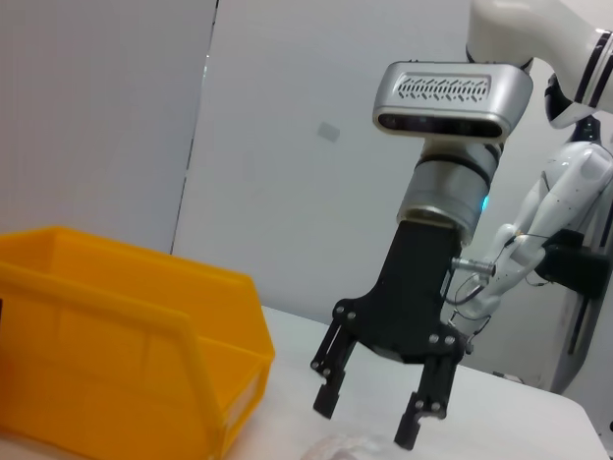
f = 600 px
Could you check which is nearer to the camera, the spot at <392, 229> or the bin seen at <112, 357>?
The bin seen at <112, 357>.
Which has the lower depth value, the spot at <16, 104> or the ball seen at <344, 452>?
The ball seen at <344, 452>.
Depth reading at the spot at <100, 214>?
70.1 cm.
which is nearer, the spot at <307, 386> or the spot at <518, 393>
The spot at <307, 386>.
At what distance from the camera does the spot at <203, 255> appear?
89.1 cm.
